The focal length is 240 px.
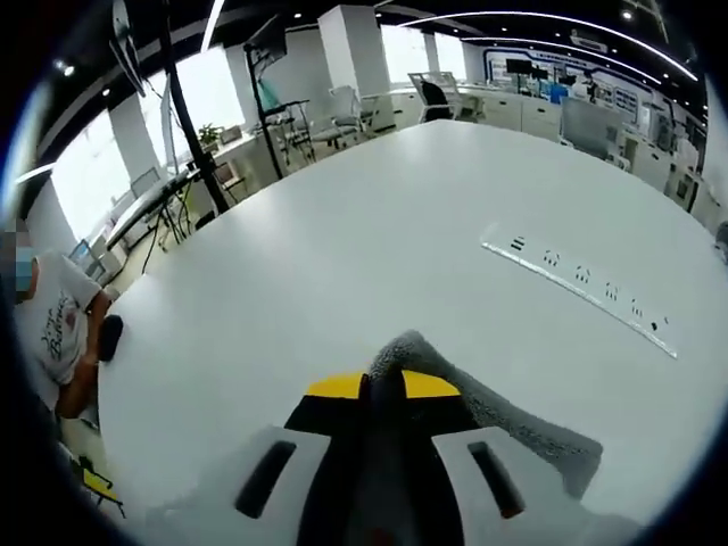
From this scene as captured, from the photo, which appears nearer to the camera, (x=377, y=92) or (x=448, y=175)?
(x=448, y=175)

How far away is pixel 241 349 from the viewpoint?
0.19 m

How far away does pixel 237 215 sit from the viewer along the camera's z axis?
0.41 metres

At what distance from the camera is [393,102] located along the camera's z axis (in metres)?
3.23

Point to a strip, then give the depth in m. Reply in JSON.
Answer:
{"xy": [580, 284], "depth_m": 0.178}

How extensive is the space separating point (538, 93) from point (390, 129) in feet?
11.58

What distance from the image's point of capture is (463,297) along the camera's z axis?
199mm

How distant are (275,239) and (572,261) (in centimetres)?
37.7

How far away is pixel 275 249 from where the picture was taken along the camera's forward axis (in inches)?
11.59

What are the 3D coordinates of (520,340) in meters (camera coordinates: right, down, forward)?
(0.113, 0.059, 0.158)

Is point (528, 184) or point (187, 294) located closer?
point (187, 294)

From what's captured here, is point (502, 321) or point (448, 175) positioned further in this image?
point (448, 175)

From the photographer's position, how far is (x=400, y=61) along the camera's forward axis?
361.5 centimetres

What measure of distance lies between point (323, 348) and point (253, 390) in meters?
0.07

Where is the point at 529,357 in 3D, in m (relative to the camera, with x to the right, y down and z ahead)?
(0.117, 0.070, 0.146)

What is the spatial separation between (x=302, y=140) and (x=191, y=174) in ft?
8.26

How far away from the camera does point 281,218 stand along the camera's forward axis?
0.35m

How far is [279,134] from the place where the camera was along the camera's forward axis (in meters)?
1.71
